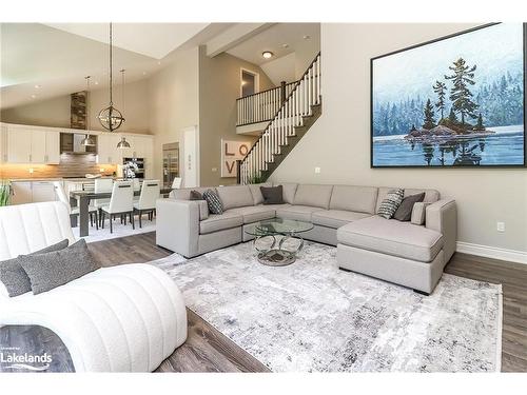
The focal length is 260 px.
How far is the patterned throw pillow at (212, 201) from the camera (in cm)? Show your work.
Endpoints: (208, 188), (218, 214)
Real span: about 41.3 cm
Span in the image = sqrt((218 - 208)^2 + (214 - 188)^2) = 28 px
Distance = focal length * real span / span in the image = 260 * 41.3 / 28 = 383.5 cm
